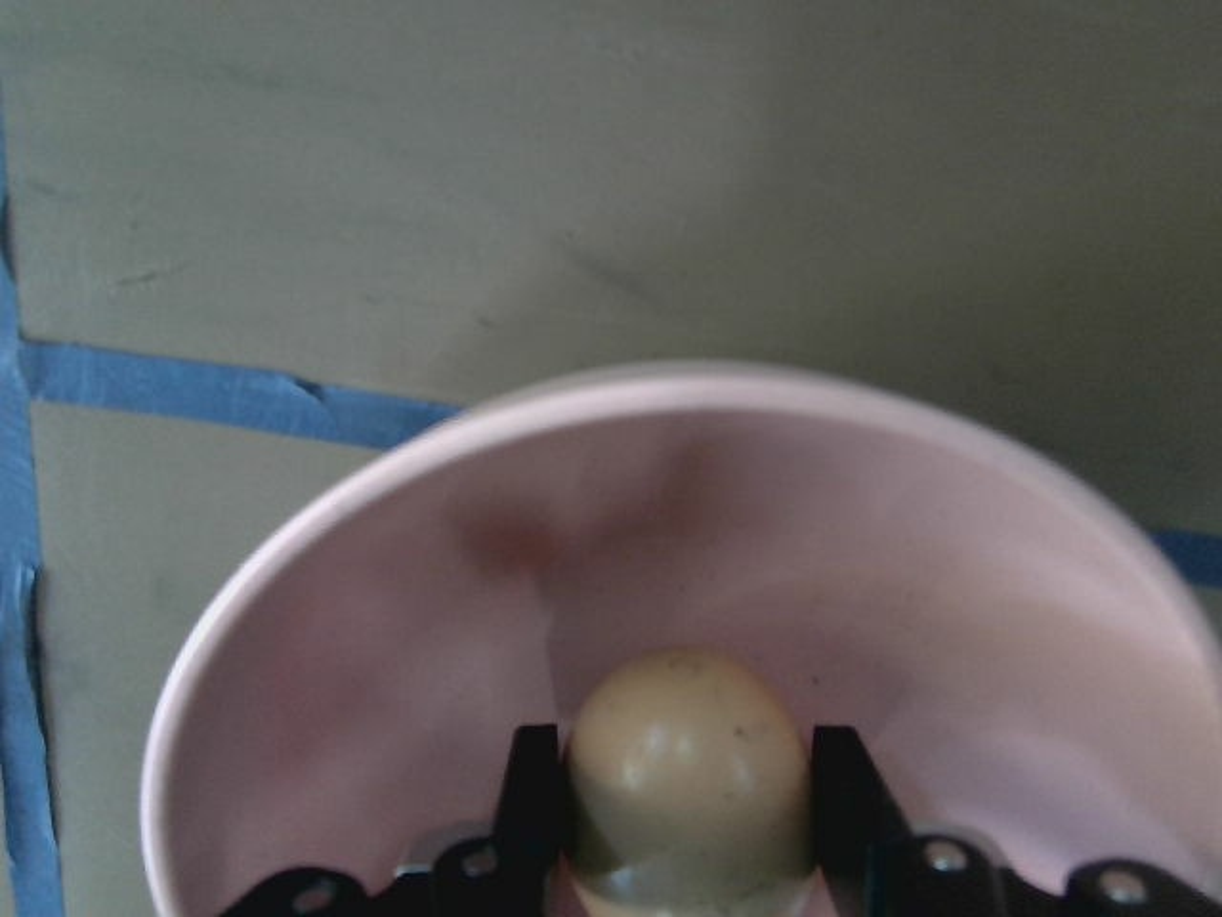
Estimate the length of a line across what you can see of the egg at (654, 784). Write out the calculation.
Physical span ≈ 3.6 cm
Edges: (570, 788), (809, 779)
Span in pixels = √((809 - 570)² + (788 - 779)²) = 239 px
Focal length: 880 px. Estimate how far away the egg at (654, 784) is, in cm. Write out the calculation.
Depth = focal length × physical span / span in pixels = 880 × 3.6 / 239 = 13.3 cm
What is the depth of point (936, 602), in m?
0.14
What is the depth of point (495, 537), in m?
0.14
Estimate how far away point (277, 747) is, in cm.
12.3
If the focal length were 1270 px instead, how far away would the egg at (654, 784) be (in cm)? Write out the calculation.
Depth = focal length × physical span / span in pixels = 1270 × 3.6 / 239 = 19.1 cm
